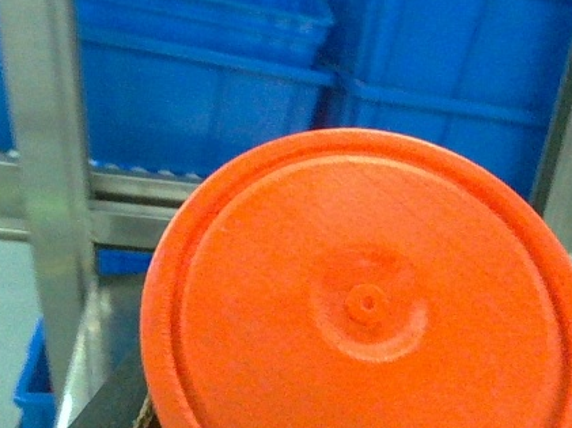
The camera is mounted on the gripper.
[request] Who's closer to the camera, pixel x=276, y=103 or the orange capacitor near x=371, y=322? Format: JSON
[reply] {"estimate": "orange capacitor near x=371, y=322"}
